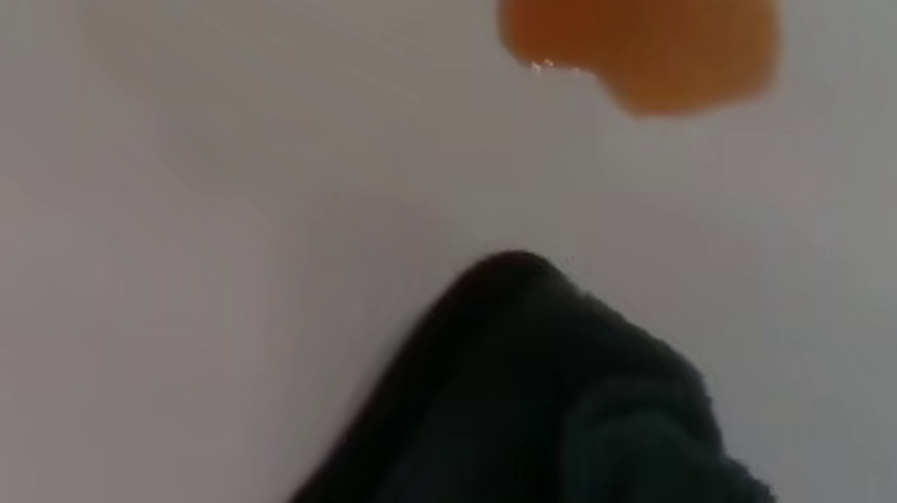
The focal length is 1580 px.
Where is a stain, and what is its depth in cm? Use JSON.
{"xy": [645, 24], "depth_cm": 27.4}
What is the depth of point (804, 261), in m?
0.25
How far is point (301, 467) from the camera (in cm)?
22.6
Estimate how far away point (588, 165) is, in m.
0.26
